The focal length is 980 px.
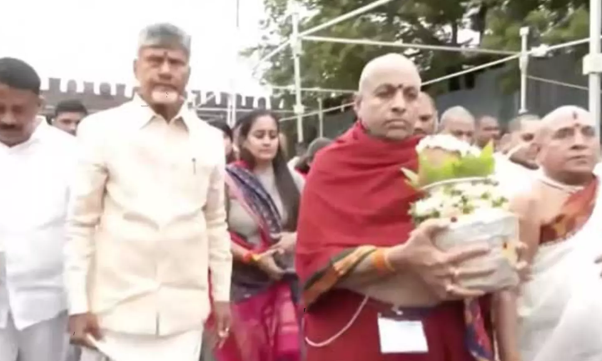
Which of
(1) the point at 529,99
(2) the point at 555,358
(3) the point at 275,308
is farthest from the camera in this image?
(1) the point at 529,99

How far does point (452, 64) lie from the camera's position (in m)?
19.7

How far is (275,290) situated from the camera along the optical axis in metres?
5.25

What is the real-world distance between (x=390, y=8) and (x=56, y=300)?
16925 mm

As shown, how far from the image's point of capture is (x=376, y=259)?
10.1 feet

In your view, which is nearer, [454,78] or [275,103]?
[454,78]

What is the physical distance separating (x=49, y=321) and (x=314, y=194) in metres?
1.29

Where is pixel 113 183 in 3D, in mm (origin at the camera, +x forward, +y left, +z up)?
(3387, 647, -10)

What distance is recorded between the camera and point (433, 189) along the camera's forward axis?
2954mm

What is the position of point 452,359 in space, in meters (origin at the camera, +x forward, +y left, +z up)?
(3.29, -0.51, -0.60)

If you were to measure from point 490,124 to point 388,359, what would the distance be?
13.6ft

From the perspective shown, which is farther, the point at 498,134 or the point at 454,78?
the point at 454,78

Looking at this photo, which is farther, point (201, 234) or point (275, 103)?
point (275, 103)

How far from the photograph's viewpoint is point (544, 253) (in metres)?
3.97

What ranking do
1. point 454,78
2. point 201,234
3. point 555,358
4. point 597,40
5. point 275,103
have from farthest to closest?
point 275,103, point 454,78, point 597,40, point 555,358, point 201,234

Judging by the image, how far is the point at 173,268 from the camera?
3426mm

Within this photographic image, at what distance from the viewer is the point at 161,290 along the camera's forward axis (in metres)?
3.41

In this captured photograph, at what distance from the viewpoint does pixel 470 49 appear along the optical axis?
47.9ft

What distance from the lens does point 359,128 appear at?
3392mm

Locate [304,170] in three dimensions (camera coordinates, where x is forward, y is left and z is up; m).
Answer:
(6.83, -0.02, 0.07)

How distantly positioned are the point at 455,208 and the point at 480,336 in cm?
60

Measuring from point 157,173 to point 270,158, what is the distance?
200 centimetres

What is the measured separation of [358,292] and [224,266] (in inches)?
22.4
